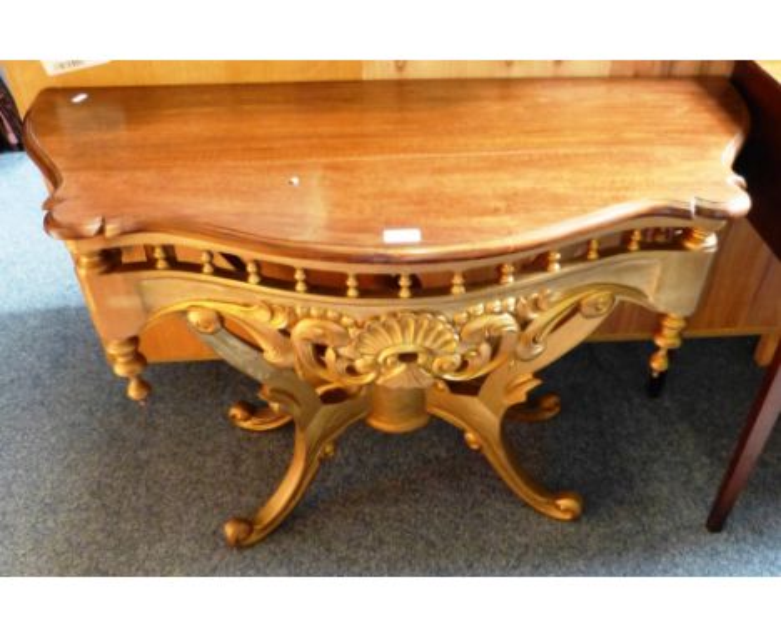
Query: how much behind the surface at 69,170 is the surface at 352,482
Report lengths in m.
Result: Around 0.54 meters.
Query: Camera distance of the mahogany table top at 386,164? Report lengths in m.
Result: Around 1.67 meters.
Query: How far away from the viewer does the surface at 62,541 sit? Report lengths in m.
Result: Around 2.10 meters.
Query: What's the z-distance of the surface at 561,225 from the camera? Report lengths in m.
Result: Around 1.55 meters.
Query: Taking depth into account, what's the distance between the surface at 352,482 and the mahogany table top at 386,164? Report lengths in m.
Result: Around 0.77 meters.
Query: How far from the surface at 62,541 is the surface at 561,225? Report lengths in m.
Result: Around 1.17 meters.
